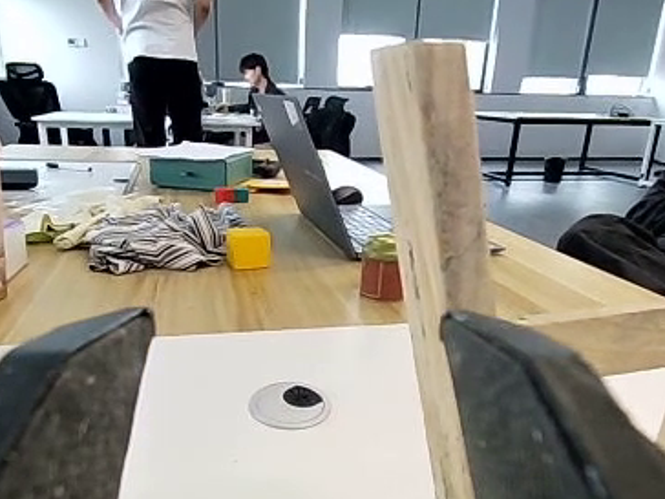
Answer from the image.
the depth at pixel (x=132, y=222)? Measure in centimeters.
69.2 centimeters.
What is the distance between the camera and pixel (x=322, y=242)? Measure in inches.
30.0 inches.
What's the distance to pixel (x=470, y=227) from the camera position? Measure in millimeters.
163 millimeters.
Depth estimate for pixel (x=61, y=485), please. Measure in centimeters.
6.3 centimeters.
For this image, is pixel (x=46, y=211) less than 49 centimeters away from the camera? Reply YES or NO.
NO.
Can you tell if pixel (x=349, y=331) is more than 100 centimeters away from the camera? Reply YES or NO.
NO.
